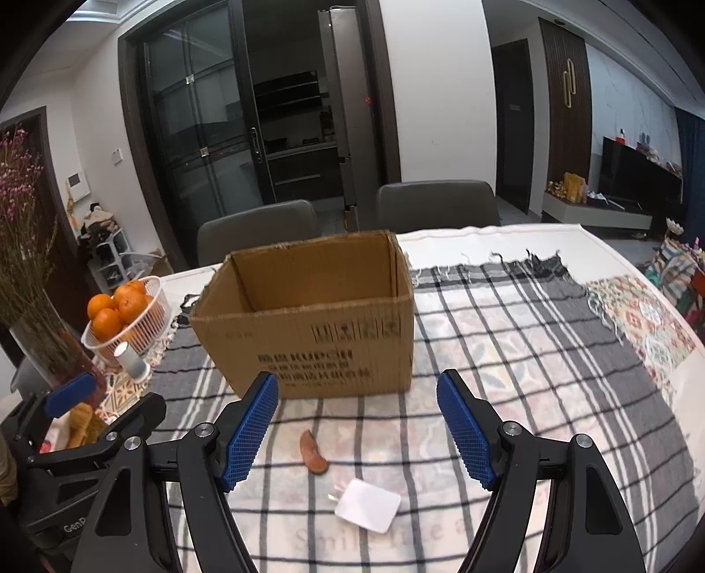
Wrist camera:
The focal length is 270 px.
Q1. Is the open cardboard box at (309, 326) in excess of 40 centimetres from the lens?
[a] Yes
[b] No
A1. b

Q2. Checking: how far is the white plug adapter at (368, 505) from my camera right now?
[a] 2.9 centimetres
[b] 10.6 centimetres
[c] 20.2 centimetres
[d] 5.6 centimetres
A2. c

Q3. Tell me how far it is between the white plug adapter at (368, 505) and point (303, 359).
[a] 42.2 centimetres
[b] 16.3 centimetres
[c] 10.1 centimetres
[d] 26.2 centimetres
A3. b

Q4. Has point (303, 359) got more than 70 centimetres of space between it and the camera?
[a] No
[b] Yes
A4. a

Q5. Say which is nearer to the lens: point (210, 373) or point (479, 268).
[a] point (479, 268)
[b] point (210, 373)
A5. b

Q6. closer to camera: point (227, 217) or point (238, 197)?
[a] point (238, 197)
[b] point (227, 217)
A6. b

Q7. How far is point (335, 189) to the open cardboard box at (309, 326)?
[a] 703.4 centimetres
[b] 154.2 centimetres
[c] 329.4 centimetres
[d] 1502.0 centimetres
A7. c

Q8. Point (479, 268) is how far from point (227, 217)?
[a] 66.4 centimetres
[b] 116.5 centimetres
A8. a

